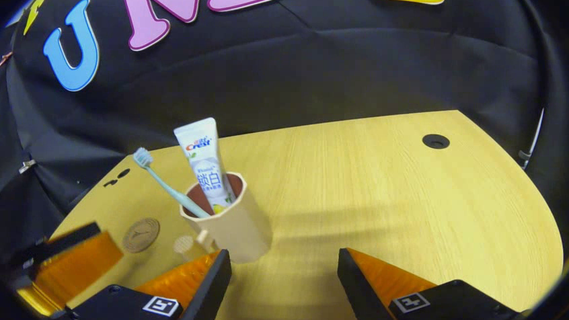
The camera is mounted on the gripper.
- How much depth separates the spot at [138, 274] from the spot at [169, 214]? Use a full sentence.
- The depth of the spot at [169, 214] exceeds that of the spot at [138, 274] by 122 mm.
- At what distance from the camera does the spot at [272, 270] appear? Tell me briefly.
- The spot at [272, 270] is at a depth of 215 mm.
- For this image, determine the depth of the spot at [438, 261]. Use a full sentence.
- Measured from the camera, the spot at [438, 261] is 163 mm away.
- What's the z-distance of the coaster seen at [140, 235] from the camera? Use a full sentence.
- The camera depth at the coaster seen at [140, 235] is 305 mm.
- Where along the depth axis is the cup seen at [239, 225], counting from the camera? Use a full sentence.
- In camera coordinates, the cup seen at [239, 225] has a depth of 194 mm.
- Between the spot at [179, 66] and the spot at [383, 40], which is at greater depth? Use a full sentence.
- Out of the spot at [179, 66] and the spot at [383, 40], the one further from the camera is the spot at [179, 66].
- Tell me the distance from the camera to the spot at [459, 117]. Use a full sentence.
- From where the picture was taken, the spot at [459, 117] is about 379 mm away.
